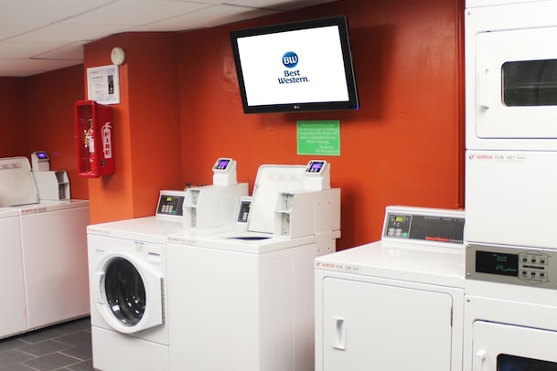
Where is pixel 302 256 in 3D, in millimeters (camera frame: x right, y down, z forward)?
(136, 408, 3811)

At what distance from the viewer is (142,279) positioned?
416 centimetres

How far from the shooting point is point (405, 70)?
377cm

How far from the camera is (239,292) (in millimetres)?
3605

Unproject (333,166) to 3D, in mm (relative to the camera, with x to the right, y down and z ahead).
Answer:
(346, -117, 4206)

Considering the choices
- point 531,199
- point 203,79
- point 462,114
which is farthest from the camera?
point 203,79

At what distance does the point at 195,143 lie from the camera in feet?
16.5

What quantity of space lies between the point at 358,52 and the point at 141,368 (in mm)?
2393

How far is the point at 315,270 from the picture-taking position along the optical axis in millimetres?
3170

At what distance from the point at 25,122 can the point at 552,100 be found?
19.3 feet

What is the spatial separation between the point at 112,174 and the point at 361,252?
2.33 metres

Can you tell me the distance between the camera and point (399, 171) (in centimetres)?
386

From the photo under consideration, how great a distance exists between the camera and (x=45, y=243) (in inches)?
218

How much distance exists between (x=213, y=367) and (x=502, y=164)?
205 centimetres

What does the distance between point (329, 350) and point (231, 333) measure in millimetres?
719

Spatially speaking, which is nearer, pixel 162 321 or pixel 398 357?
pixel 398 357

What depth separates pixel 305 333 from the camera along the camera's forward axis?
3.86m

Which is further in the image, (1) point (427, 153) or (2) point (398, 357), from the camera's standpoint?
(1) point (427, 153)

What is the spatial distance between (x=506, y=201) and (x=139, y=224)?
104 inches

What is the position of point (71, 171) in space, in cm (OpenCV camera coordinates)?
(-199, -14, 637)

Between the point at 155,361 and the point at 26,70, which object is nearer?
the point at 155,361

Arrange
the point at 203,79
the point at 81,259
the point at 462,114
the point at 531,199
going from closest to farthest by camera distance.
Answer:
the point at 531,199
the point at 462,114
the point at 203,79
the point at 81,259

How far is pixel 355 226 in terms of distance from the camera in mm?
4121
